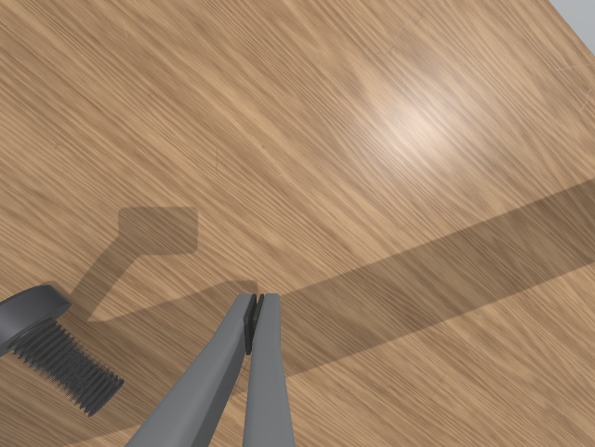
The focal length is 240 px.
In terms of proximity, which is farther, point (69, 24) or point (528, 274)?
point (528, 274)

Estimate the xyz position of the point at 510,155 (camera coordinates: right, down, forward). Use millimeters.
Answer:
(113, -36, 126)

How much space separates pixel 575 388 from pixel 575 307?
0.058 meters

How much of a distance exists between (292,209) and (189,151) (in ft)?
0.204

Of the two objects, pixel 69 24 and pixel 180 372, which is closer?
pixel 69 24

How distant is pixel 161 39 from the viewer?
0.380ft

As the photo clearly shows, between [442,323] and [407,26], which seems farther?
[442,323]

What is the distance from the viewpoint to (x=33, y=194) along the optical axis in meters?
0.129

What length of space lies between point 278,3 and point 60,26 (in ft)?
0.345

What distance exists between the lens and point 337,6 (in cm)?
11.3

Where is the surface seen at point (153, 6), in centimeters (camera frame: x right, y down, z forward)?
(-6.8, -10.3, 11.3)

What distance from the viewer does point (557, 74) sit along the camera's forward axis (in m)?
0.119

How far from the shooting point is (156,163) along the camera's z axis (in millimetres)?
127

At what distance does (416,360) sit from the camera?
149 millimetres

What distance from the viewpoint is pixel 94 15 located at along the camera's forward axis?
0.373 ft

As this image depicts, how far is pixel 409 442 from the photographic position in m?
0.161

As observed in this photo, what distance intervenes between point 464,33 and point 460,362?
0.601ft

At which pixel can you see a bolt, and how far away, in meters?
(51,346), 0.121 meters
